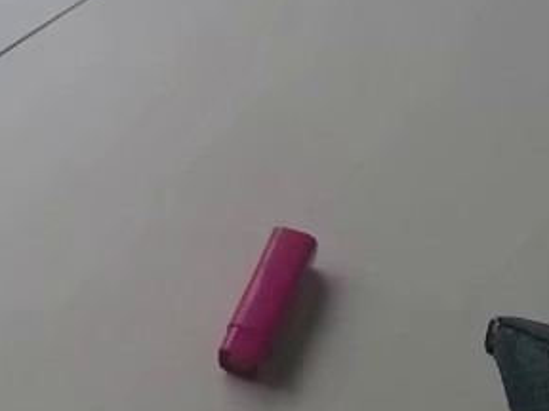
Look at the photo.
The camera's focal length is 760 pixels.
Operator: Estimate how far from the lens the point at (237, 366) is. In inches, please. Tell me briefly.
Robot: The point at (237, 366) appears at a camera distance of 6.7in.
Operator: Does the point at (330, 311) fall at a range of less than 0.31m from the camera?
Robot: yes
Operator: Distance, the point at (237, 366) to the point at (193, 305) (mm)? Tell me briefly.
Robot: A string stretched from the point at (237, 366) to the point at (193, 305) would measure 21mm.
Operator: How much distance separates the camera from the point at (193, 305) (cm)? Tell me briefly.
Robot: The distance between the lens and the point at (193, 305) is 18.2cm.
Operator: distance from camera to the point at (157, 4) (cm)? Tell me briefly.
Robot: The depth of the point at (157, 4) is 23.8cm.
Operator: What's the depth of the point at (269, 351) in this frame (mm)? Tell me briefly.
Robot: The point at (269, 351) has a depth from the camera of 169mm.
